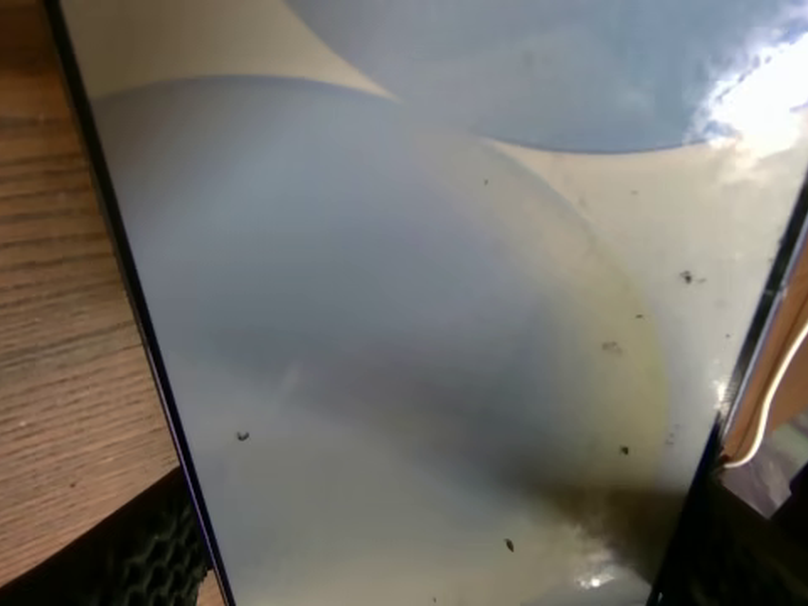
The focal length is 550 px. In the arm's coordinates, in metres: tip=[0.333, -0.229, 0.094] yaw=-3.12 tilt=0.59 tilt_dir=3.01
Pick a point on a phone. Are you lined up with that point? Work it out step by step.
Phone: at (458, 201)
Where the gripper would land: (408, 498)
Error right in the picture ≈ 0.001 m
Error up in the picture ≈ 0.057 m
Picture right, in the arm's axes = (cos(yaw), sin(yaw)) = (cos(-3.12), sin(-3.12)) = (-1.000, -0.022)
Picture up, in the arm's axes = (-sin(yaw), cos(yaw)) = (0.022, -1.000)
Move = error right × picture right + error up × picture up = 0.001 × (-1.000, -0.022) + 0.057 × (0.022, -1.000) = (0.000, -0.057) m
New position = tip + move = (0.333, -0.229) + (0.000, -0.057) = (0.333, -0.286) m
Distance to move = √(0.000² + (-0.057)²) = 0.057 m
Lined up (within 0.02 m)? 0.057 ≥ 0.02, so no
